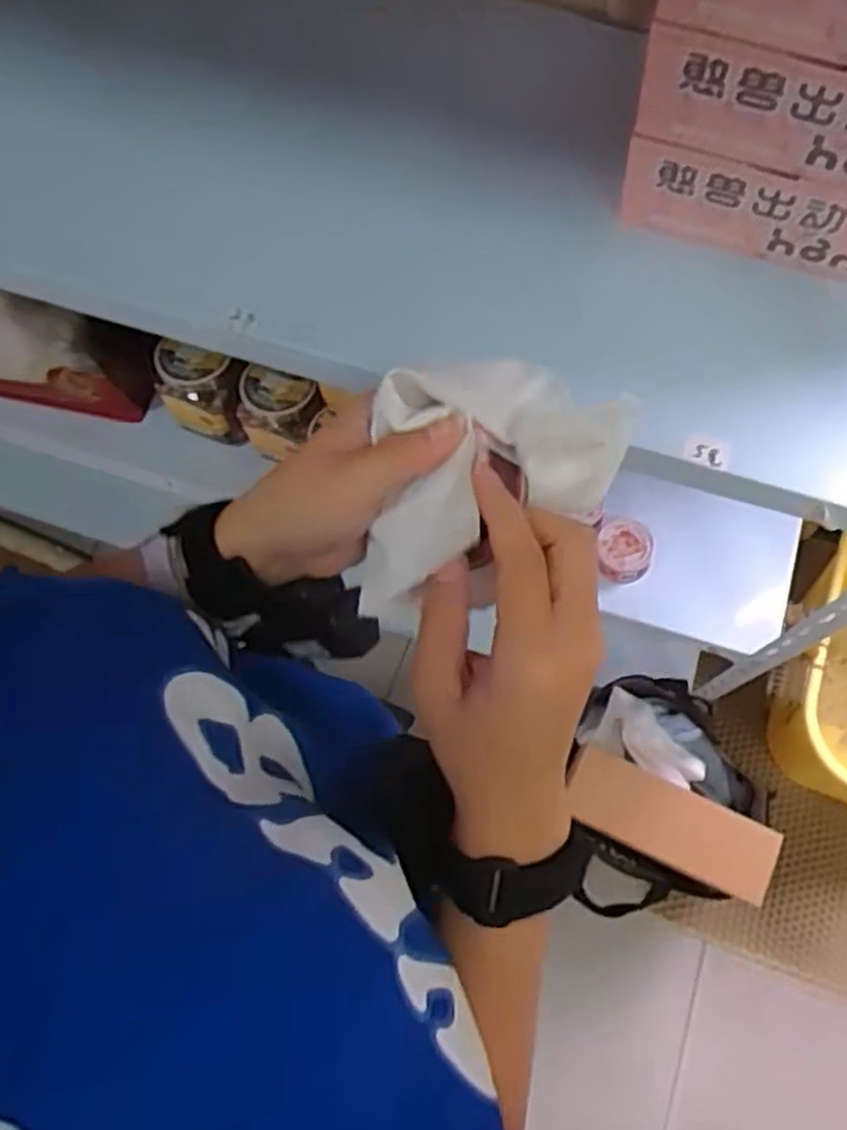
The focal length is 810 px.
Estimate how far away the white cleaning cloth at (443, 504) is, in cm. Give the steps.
Endpoints: (370, 437), (628, 437)
Physical size ≈ 10.9 cm
Size in pixels = 628 − 370 = 258 px
Depth = focal length × physical size ÷ size in pixels = 810 × 10.9 ÷ 258 = 34.2 cm
